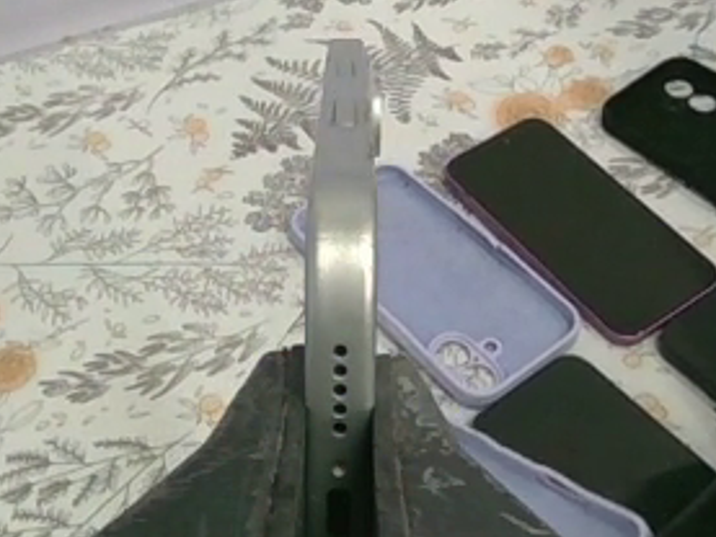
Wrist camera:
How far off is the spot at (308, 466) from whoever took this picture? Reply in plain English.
The depth is 109 millimeters.
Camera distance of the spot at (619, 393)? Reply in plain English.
Approximately 511 millimeters.
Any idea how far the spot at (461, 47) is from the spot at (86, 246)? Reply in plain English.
About 260 millimeters.
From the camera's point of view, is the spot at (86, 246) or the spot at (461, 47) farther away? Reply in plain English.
Probably the spot at (461, 47).
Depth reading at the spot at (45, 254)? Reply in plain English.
Roughly 590 millimeters.
